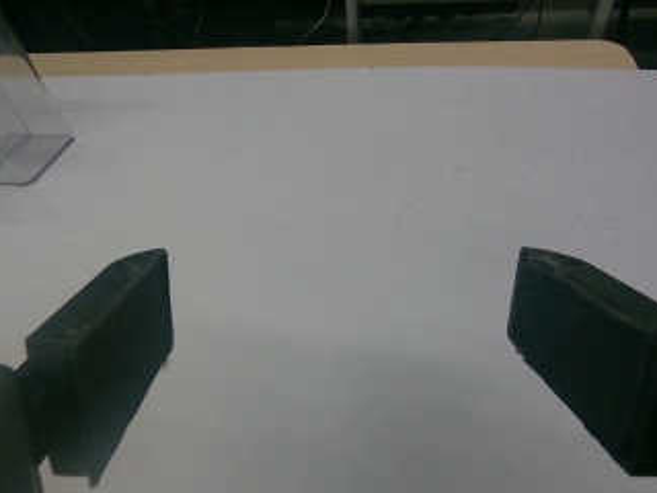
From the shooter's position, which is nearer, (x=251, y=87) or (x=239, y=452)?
(x=239, y=452)

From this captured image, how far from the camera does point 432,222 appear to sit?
0.230 metres

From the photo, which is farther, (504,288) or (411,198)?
(411,198)

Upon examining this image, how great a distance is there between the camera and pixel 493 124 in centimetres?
28.0

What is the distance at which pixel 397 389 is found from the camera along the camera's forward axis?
6.84 inches

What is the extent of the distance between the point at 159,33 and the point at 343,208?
1.614 m

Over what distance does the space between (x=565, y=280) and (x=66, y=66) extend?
1.785 ft

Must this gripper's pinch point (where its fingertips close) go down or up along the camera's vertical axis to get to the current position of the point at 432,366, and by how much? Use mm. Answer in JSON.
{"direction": "down", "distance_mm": 39}

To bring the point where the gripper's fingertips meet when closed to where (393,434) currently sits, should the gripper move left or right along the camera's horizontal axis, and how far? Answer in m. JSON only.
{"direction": "right", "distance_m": 0.022}

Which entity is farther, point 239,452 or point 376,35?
point 376,35

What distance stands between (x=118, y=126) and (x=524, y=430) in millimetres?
324

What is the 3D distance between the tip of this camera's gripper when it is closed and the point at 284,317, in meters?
0.092

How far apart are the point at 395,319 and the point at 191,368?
8.9 centimetres

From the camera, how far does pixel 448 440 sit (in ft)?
0.524

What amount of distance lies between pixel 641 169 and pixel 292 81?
233mm

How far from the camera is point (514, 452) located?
15.6 centimetres

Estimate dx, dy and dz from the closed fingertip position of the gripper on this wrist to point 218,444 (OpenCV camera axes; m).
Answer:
(-0.042, 0.066, 0.051)

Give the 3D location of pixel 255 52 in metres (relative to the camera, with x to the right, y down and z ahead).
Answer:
(-0.073, -0.193, 0.438)

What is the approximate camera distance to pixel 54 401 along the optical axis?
2.37 inches

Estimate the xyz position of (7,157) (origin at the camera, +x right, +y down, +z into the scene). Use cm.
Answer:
(-22.6, -6.3, 29.7)

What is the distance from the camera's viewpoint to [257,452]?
161 millimetres

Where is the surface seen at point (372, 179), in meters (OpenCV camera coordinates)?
(0.025, -0.038, 0.256)

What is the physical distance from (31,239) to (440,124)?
25.7cm

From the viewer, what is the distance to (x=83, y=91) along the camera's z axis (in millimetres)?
379

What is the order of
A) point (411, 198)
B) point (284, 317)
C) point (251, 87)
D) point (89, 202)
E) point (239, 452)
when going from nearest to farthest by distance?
point (239, 452) → point (284, 317) → point (411, 198) → point (89, 202) → point (251, 87)

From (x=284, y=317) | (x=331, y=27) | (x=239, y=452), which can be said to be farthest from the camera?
(x=331, y=27)

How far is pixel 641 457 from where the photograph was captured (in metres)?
0.070
